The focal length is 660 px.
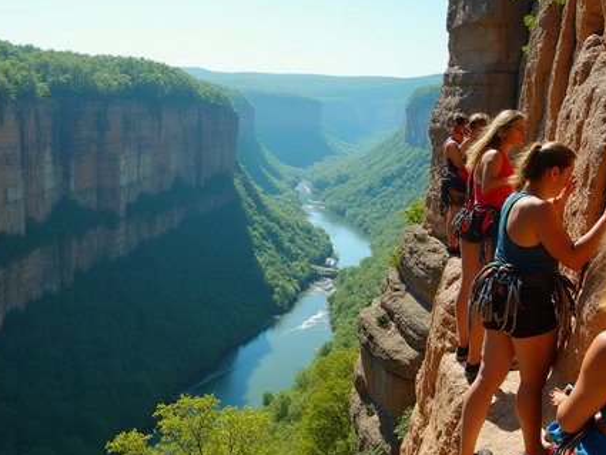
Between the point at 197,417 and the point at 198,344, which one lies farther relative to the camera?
the point at 198,344

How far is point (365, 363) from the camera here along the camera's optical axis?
17.8m

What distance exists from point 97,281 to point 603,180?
52913mm

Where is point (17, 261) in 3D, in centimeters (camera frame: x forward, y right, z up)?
(4276, -1933, -231)

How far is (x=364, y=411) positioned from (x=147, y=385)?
28482mm

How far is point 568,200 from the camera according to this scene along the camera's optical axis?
19.4ft

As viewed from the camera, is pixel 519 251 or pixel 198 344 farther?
pixel 198 344

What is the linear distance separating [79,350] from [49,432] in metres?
9.43

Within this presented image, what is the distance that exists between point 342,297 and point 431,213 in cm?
3954

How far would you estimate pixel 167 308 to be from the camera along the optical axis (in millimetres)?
56474

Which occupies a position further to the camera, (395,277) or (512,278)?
(395,277)

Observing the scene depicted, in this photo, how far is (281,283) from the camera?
69757mm

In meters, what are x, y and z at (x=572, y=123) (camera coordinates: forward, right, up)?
(6.33, 2.44, 0.94)

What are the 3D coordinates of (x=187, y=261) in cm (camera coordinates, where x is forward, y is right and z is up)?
(6771, -1213, -358)

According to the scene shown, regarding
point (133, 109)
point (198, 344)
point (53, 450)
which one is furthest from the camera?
point (133, 109)

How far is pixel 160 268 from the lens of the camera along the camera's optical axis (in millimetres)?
62758

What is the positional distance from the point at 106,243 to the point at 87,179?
19.6 ft

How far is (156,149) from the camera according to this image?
224 ft

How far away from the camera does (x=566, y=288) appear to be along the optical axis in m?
4.74

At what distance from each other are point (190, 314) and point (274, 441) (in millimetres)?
29261

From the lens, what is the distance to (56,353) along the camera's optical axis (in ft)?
139

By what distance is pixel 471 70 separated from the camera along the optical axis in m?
15.4

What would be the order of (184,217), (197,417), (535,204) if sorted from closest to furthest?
(535,204)
(197,417)
(184,217)
